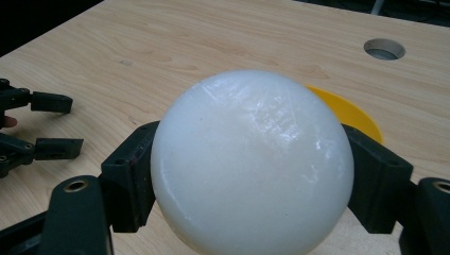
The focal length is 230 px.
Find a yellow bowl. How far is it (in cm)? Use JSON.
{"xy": [351, 116], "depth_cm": 19.1}
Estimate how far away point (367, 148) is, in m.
0.075
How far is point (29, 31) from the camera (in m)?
0.583
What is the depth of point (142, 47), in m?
0.378
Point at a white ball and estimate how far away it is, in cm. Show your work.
Pixel: (252, 158)
Opposite edges: (151, 162), (352, 162)
Size in pixels = 352 - 151 = 201 px
Actual size: about 6.5 cm
Distance from the camera = focal length * actual size / size in pixels = 230 * 6.5 / 201 = 7.4 cm
